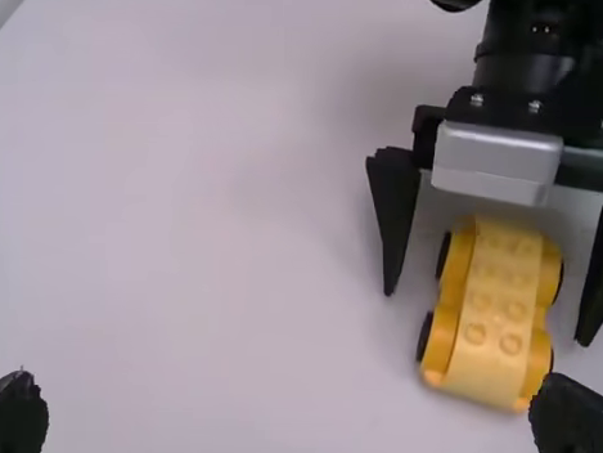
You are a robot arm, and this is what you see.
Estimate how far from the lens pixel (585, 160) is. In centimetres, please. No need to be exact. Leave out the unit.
20
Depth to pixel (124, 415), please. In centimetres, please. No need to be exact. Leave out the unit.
27
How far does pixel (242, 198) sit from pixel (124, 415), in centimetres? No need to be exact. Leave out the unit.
15
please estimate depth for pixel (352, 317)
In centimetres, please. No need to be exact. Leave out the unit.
28
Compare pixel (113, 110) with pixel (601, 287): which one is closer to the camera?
pixel (601, 287)
